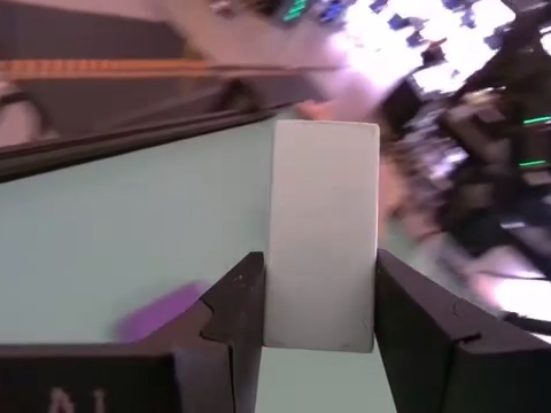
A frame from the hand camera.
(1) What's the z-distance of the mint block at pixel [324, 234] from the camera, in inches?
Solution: 3.9 inches
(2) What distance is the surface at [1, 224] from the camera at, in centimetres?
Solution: 26.1 centimetres
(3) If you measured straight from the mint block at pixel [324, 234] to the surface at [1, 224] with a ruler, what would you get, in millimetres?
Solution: 262 millimetres
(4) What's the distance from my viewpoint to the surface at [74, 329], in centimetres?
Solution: 24.5 centimetres
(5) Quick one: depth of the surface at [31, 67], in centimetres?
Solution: 157.3 centimetres
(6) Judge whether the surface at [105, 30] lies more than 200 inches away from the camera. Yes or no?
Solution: No
